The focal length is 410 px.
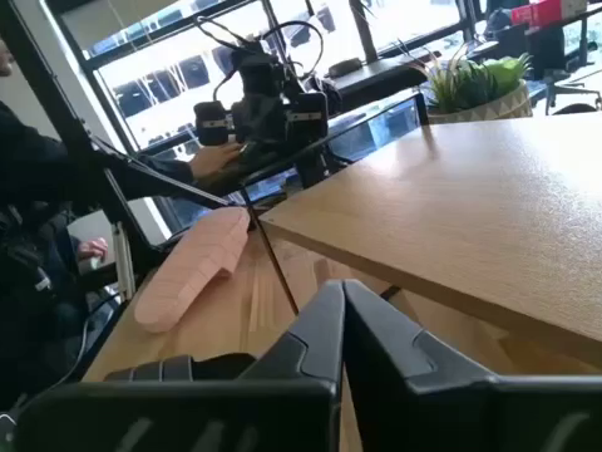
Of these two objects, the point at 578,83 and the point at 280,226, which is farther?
the point at 578,83

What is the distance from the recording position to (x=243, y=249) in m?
0.74

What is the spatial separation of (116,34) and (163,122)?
2.007ft

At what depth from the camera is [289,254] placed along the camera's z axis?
2.092 feet

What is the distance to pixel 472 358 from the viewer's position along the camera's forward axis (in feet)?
1.01

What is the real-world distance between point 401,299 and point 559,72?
335.0 centimetres

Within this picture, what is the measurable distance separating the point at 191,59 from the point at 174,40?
14.9cm

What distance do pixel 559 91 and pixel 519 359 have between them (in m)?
3.45

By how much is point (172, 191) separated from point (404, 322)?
773 millimetres

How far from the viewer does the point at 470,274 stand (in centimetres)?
17.2

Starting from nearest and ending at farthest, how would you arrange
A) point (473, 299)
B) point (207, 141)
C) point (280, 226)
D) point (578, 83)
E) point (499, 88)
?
point (473, 299)
point (280, 226)
point (499, 88)
point (207, 141)
point (578, 83)

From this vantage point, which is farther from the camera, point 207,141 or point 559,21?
point 559,21

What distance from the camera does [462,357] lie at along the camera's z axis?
0.07 meters

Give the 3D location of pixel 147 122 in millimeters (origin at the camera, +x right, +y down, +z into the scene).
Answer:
(-1068, -721, 2832)

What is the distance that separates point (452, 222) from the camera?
8.59 inches

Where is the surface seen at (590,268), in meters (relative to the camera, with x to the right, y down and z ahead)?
(0.107, 0.016, 0.148)

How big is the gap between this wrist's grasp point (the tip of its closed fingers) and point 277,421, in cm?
7.5

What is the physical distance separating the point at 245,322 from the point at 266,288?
71mm

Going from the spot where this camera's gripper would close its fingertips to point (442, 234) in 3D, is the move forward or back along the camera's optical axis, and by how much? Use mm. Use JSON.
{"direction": "forward", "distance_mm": 104}

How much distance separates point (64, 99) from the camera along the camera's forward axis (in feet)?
2.23

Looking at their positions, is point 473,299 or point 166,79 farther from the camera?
point 166,79

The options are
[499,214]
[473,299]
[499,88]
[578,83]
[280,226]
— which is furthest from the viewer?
[578,83]

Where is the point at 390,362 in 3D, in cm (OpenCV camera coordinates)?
(1.4, 2.1, 6.4)

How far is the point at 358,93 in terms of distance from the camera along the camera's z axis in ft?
3.77

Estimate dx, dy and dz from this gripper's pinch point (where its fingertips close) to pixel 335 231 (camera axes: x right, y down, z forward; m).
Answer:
(0.011, -0.015, 0.156)

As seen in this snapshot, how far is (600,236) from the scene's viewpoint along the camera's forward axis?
162 mm

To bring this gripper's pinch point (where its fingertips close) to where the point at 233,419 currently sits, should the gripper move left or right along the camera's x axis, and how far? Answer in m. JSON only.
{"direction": "left", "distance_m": 0.018}
